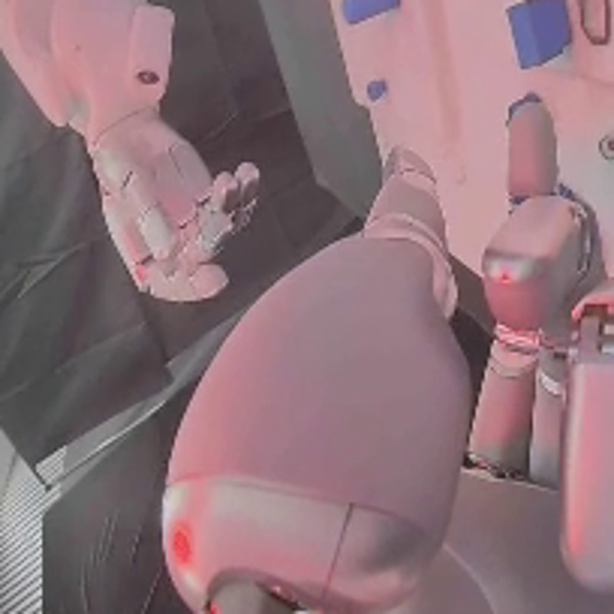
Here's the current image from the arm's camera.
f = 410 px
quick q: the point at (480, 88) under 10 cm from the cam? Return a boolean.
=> false
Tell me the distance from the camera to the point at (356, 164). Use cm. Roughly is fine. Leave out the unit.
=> 51
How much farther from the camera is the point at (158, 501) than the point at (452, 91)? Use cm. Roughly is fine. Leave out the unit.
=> 83
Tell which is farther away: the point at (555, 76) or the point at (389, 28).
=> point at (389, 28)
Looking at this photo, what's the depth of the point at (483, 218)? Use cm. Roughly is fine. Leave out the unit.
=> 28
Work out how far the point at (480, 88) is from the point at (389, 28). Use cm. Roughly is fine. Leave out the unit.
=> 9
